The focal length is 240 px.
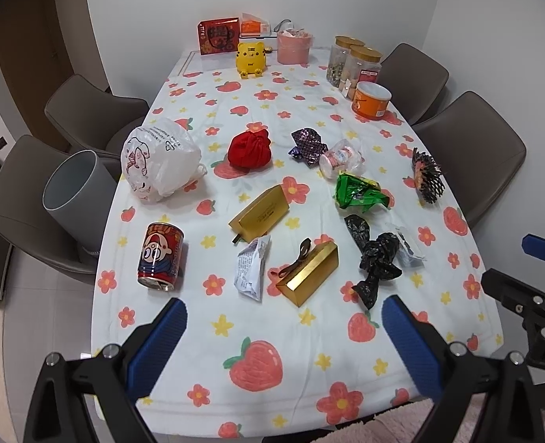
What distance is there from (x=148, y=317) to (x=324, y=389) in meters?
0.295

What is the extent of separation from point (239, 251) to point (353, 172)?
268 mm

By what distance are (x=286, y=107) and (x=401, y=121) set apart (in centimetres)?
36.8

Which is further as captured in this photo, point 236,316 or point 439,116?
point 439,116

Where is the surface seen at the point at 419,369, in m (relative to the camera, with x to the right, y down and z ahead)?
(0.053, 0.054, 0.064)

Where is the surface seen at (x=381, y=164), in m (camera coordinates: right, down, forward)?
(0.258, -0.138, 0.527)

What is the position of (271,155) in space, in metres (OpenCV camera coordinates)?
(-0.002, -0.147, 0.527)

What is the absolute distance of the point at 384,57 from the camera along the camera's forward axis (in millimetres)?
1063

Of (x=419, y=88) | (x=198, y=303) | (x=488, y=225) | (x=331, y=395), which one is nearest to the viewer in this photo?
(x=331, y=395)

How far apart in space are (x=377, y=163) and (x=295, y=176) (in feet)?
0.680

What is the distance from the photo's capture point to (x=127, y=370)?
0.198 ft

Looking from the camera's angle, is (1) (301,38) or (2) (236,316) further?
(1) (301,38)

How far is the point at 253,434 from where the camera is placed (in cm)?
24.6

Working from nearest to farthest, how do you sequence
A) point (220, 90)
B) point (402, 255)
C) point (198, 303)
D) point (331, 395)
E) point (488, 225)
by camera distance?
point (331, 395) < point (198, 303) < point (402, 255) < point (220, 90) < point (488, 225)

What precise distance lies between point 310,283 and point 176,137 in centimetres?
30.0

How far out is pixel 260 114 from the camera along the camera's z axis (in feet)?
2.022

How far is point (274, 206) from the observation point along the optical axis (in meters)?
0.413

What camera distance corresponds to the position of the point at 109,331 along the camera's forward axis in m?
0.314

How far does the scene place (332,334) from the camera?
1.090 ft

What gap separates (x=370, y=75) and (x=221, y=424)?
35.08 inches

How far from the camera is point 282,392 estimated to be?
28.5 centimetres

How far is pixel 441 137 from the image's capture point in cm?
85.5

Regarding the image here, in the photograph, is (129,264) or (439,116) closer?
(129,264)
